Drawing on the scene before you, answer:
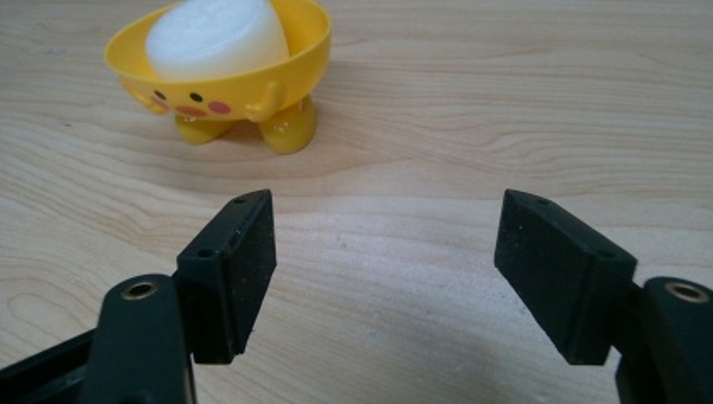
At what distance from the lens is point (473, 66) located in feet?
0.70

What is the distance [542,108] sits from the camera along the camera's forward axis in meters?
0.18

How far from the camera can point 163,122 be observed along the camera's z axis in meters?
0.24

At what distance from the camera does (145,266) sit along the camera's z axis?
0.576ft

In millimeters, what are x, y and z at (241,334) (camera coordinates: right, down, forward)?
(-24, 28, 77)

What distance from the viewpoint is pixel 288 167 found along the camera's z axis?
19.5cm

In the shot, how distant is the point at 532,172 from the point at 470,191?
0.03 metres

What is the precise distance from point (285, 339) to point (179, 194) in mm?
106

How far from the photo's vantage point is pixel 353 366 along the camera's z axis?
0.13 m

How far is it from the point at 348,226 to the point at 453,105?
3.54 inches

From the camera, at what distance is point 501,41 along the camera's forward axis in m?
0.22

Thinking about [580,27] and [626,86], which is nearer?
[626,86]

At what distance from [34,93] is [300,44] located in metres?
0.26

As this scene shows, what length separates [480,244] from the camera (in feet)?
0.49

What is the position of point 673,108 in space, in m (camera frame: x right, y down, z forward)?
(0.149, -0.044, 0.170)

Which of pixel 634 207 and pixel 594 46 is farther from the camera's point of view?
pixel 594 46

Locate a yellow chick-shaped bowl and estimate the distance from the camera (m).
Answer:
(221, 83), 0.154 m

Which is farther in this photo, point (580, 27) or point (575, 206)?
point (580, 27)
